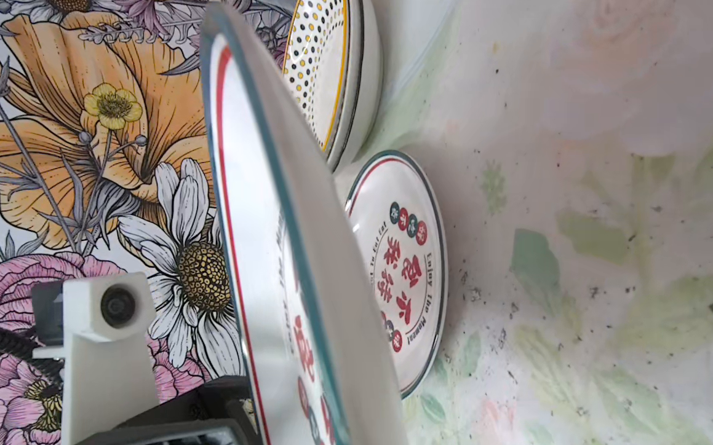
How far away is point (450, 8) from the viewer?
32.5cm

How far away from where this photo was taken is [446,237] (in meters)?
0.307

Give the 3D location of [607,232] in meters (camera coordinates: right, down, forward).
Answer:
(0.122, 0.005, 0.187)

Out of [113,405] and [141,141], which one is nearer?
[113,405]

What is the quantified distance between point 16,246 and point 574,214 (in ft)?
2.222

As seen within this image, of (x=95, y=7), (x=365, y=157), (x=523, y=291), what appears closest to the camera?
(x=523, y=291)

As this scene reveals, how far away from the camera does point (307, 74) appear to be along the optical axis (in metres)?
0.532

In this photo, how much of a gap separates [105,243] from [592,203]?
2.110ft

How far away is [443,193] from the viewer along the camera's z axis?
31.6cm

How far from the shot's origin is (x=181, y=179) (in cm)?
68.2

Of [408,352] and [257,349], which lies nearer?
[257,349]

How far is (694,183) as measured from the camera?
15.4 cm

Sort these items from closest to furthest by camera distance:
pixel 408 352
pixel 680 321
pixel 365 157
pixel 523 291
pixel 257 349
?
pixel 680 321
pixel 257 349
pixel 523 291
pixel 408 352
pixel 365 157

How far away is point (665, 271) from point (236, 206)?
187mm

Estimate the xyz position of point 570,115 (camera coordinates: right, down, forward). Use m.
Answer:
(0.114, -0.052, 0.214)

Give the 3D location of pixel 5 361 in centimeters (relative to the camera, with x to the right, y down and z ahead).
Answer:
(-44.9, 17.2, 58.1)

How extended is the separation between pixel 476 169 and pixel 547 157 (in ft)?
0.200

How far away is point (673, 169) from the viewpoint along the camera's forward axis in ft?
0.533

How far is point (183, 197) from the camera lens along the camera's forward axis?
2.232ft

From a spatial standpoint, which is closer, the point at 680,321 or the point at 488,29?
the point at 680,321

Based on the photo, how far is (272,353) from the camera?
0.659ft

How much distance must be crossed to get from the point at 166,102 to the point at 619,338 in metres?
0.684

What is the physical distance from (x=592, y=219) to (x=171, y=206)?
0.618m
